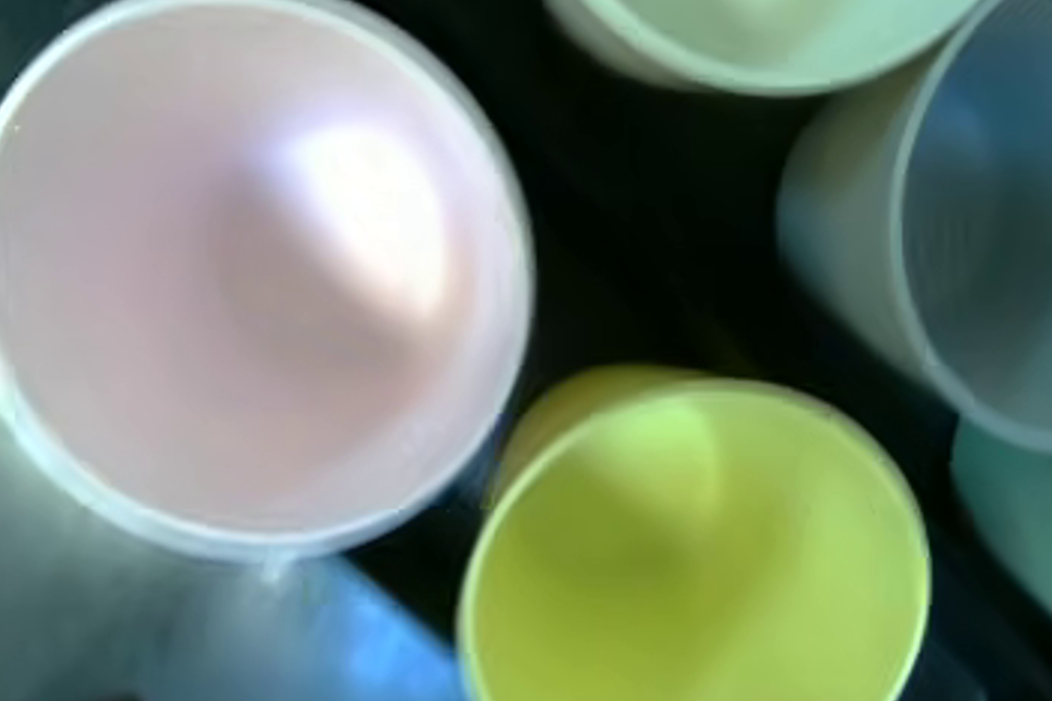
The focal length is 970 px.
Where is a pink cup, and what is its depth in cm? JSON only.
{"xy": [274, 118], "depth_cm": 14.3}
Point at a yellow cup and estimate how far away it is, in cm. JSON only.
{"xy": [753, 624], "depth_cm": 19.7}
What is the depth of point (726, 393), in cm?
15.0
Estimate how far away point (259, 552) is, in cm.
14.3
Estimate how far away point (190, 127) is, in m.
0.138
